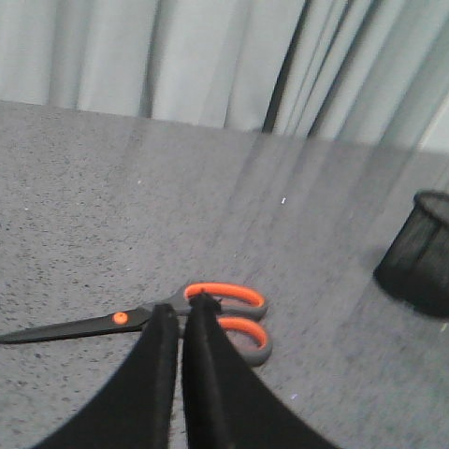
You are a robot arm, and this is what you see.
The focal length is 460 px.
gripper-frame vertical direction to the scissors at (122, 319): down
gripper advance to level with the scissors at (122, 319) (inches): 6.7
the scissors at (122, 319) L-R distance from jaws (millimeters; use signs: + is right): -39
